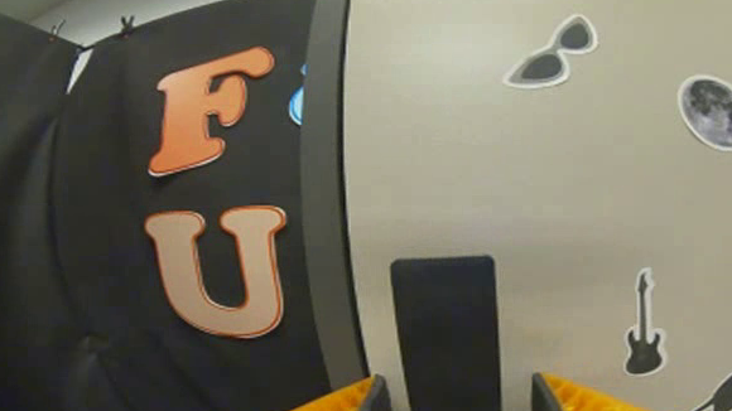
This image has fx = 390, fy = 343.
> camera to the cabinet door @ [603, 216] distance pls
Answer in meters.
0.132 meters.
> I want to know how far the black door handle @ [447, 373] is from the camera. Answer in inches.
5.6 inches.
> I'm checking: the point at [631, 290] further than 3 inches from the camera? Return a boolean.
True
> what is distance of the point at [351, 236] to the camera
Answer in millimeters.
156 millimeters.
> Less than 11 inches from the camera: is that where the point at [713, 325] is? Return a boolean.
True
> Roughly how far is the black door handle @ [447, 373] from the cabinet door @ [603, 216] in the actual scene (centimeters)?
10.0 centimeters.
